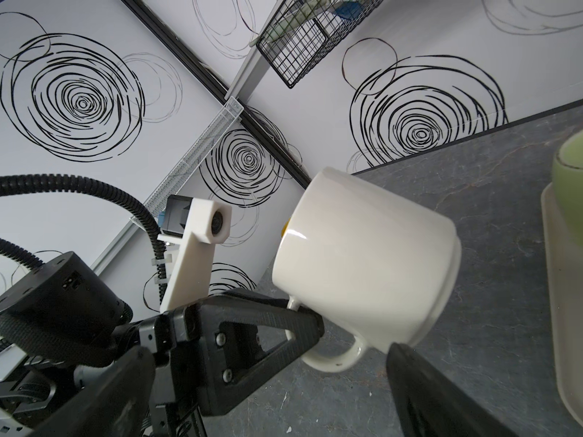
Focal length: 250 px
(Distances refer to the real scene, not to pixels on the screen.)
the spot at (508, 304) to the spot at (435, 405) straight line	303 millimetres
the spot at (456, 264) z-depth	121 millimetres
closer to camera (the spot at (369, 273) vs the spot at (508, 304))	the spot at (369, 273)
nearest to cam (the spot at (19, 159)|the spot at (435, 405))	the spot at (435, 405)
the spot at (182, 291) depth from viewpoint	176 millimetres
